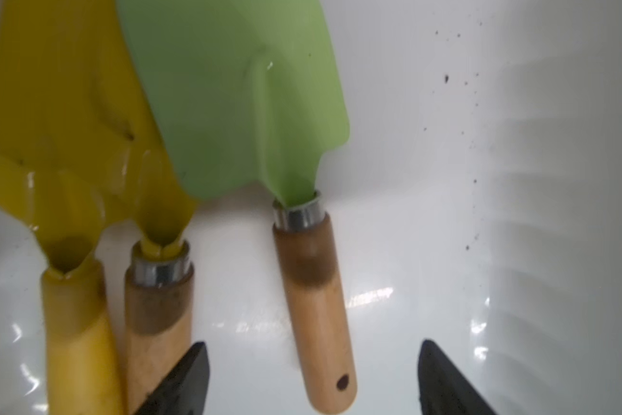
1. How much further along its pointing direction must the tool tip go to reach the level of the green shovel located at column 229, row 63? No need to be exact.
0.04 m
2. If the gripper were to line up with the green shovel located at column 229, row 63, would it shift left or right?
left
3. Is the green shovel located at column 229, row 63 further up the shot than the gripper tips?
yes
